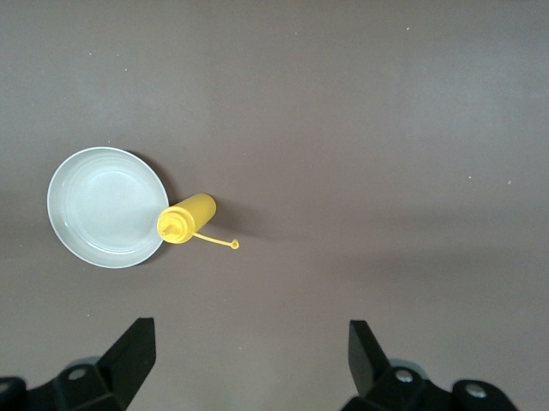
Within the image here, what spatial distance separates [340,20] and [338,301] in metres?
0.448

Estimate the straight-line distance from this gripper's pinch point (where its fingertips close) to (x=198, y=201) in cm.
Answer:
33.1

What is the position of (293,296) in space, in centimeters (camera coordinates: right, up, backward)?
(2.9, -15.5, -57.0)

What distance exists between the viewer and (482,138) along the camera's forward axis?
513 mm

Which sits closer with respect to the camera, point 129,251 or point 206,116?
point 206,116

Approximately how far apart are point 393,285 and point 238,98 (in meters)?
0.399

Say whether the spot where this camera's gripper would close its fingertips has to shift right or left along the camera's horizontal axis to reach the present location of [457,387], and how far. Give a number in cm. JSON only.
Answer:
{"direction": "right", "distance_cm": 6.5}

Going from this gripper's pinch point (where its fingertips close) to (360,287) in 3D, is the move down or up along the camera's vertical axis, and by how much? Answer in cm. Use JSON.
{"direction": "down", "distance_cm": 7.7}

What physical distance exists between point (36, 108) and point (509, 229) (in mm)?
790

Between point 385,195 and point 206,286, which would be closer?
point 385,195

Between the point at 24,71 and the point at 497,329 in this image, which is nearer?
the point at 24,71

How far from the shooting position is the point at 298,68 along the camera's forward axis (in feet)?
1.646

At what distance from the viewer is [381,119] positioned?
51.2cm

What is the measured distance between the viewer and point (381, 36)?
0.490 meters

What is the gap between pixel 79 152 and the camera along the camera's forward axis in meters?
0.511

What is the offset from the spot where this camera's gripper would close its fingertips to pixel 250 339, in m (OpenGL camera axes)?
(-0.035, -0.177, -0.425)

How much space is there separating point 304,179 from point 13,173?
48.3cm

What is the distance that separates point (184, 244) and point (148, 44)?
32.0cm

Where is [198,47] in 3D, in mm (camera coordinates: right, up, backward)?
(-118, 242, -500)

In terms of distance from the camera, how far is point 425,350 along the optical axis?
0.582 metres

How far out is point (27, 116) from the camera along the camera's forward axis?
0.528 metres

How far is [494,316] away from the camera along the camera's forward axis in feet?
1.857

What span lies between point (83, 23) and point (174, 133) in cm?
21.0

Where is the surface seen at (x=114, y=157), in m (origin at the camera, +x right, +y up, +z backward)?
(-0.257, 0.079, -0.523)

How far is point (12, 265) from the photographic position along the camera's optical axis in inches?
22.74
